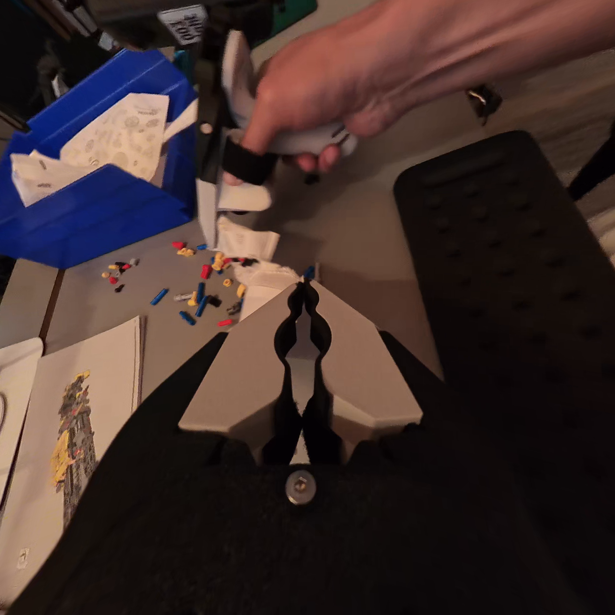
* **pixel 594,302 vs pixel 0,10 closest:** pixel 594,302
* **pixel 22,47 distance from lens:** 34.1 inches
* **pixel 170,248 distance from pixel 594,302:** 15.3 inches
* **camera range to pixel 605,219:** 7.9 inches
